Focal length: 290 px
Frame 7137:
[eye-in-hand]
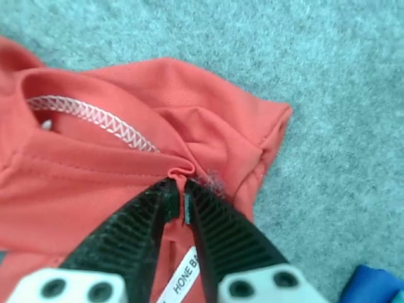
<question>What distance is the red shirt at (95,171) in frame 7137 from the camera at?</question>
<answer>roughly 0.12 m</answer>
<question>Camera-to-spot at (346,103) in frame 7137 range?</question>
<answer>roughly 0.14 m</answer>
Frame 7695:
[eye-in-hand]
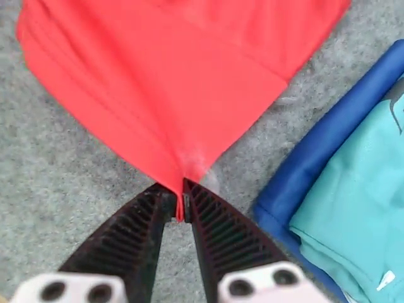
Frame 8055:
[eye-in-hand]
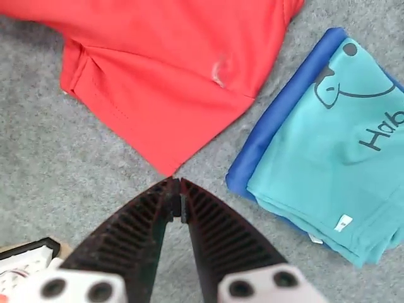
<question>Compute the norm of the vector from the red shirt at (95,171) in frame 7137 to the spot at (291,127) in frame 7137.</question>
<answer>roughly 0.09 m</answer>
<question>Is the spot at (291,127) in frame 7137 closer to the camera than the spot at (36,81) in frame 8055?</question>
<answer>yes</answer>
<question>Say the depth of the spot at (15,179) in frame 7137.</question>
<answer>roughly 0.11 m</answer>
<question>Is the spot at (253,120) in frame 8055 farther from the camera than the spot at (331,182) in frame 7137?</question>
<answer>yes</answer>
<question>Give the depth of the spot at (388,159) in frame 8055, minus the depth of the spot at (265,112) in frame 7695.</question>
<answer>0.06 m</answer>
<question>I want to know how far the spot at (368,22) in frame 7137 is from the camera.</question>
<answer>roughly 0.13 m</answer>
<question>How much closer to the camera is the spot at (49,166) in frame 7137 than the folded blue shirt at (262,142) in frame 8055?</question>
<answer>0.13 m</answer>
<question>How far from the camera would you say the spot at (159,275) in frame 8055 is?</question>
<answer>roughly 0.29 m</answer>
